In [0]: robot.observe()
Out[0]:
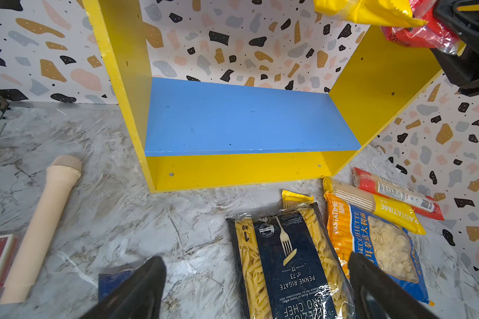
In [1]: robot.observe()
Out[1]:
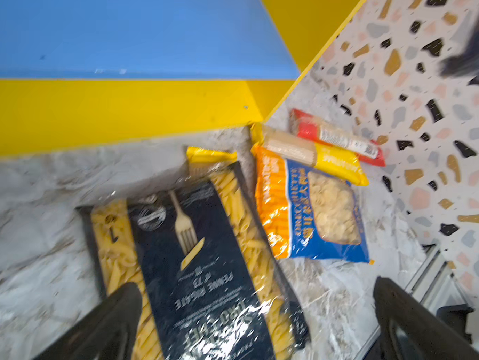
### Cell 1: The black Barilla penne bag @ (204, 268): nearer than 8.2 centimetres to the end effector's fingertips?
no

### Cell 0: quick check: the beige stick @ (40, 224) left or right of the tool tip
left

